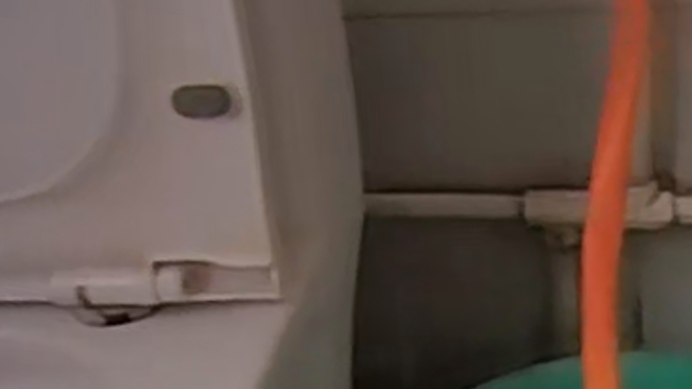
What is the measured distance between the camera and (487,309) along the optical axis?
1.10 meters

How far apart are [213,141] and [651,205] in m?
0.42

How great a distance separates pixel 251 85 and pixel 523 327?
0.51 meters

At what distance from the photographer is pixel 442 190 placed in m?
1.00

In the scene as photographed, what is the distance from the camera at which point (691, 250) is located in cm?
104.2

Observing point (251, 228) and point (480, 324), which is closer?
point (251, 228)

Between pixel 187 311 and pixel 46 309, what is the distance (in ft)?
0.30

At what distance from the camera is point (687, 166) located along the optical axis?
0.99m

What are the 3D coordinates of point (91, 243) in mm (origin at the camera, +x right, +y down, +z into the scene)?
(-153, 29, 736)

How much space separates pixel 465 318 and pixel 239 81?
48.2 cm

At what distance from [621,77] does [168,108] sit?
30.9cm

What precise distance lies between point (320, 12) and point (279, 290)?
211 millimetres

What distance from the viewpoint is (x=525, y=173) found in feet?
3.36

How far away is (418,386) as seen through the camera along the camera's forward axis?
3.604ft

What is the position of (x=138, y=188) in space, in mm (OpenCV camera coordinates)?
(-121, -3, 712)

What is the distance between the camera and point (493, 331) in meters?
1.11

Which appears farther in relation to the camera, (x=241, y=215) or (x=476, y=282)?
(x=476, y=282)

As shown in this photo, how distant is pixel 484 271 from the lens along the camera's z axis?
3.582ft

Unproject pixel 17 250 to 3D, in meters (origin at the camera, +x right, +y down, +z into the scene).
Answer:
(-0.202, 0.035, 0.759)

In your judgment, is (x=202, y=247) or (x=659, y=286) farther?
(x=659, y=286)

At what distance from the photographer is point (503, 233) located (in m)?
1.08
